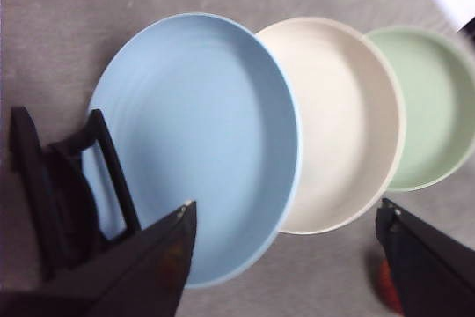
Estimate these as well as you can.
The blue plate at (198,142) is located 0.199 m from the end effector's fingertips.
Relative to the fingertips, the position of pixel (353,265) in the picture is lower.
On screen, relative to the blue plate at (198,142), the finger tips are lower.
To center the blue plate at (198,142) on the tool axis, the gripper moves 0.071 m left and 0.047 m down.
